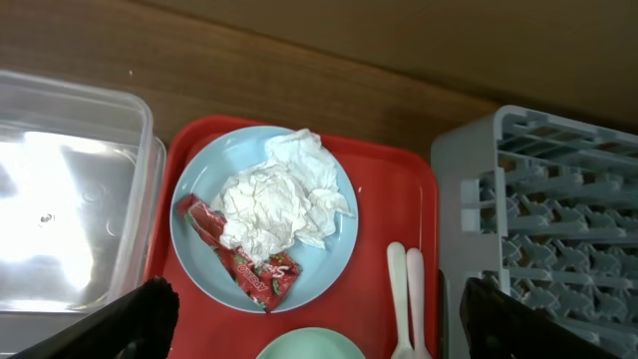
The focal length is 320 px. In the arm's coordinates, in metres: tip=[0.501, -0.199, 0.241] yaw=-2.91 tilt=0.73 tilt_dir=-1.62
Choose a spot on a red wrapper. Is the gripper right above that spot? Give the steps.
Red wrapper: pixel (261, 274)
Where the gripper would land: (258, 270)
Gap right in the picture ≈ 0.004 m
Gap up in the picture ≈ -0.004 m
Picture right, in the arm's axes = (cos(yaw), sin(yaw)) = (cos(-2.91), sin(-2.91)) = (-0.973, -0.230)
Picture up, in the arm's axes = (-sin(yaw), cos(yaw)) = (0.230, -0.973)
Move = gap right × picture right + gap up × picture up = 0.004 × (-0.973, -0.230) + (-0.004) × (0.230, -0.973) = (-0.005, 0.003) m
Target = tip + move = (0.501, -0.199) + (-0.005, 0.003) = (0.496, -0.196) m
Length of the move = √((-0.005)² + 0.003²) = 0.006 m
Lined up (within 0.02 m)? 0.006 < 0.02, so yes
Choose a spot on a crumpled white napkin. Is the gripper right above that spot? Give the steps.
Crumpled white napkin: pixel (269, 199)
Where the gripper would land: (258, 270)
Gap right in the picture ≈ 0.009 m
Gap up in the picture ≈ 0.071 m
Picture right, in the arm's axes = (cos(yaw), sin(yaw)) = (cos(-2.91), sin(-2.91)) = (-0.973, -0.230)
Picture up, in the arm's axes = (-sin(yaw), cos(yaw)) = (0.230, -0.973)
Move = gap right × picture right + gap up × picture up = 0.009 × (-0.973, -0.230) + 0.071 × (0.230, -0.973) = (0.008, -0.071) m
Target = tip + move = (0.501, -0.199) + (0.008, -0.071) = (0.509, -0.270) m
Length of the move = √(0.008² + (-0.071)²) = 0.071 m
Lined up (within 0.02 m)? 0.071 ≥ 0.02, so no
